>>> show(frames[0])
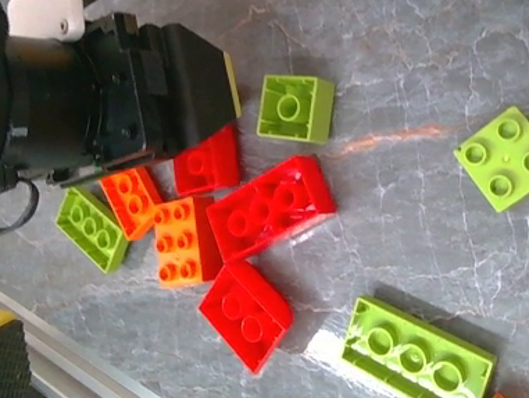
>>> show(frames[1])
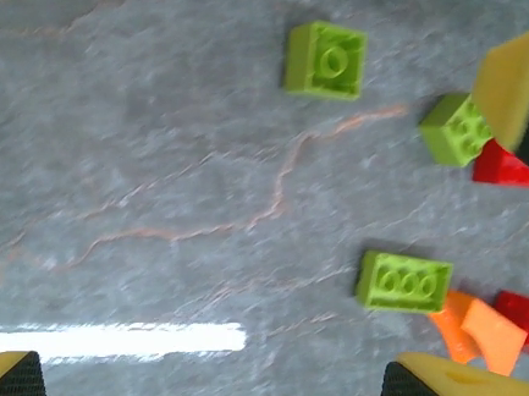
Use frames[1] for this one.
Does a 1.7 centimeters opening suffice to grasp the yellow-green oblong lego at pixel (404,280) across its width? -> No
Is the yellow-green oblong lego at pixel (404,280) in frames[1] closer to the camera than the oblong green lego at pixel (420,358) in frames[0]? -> No
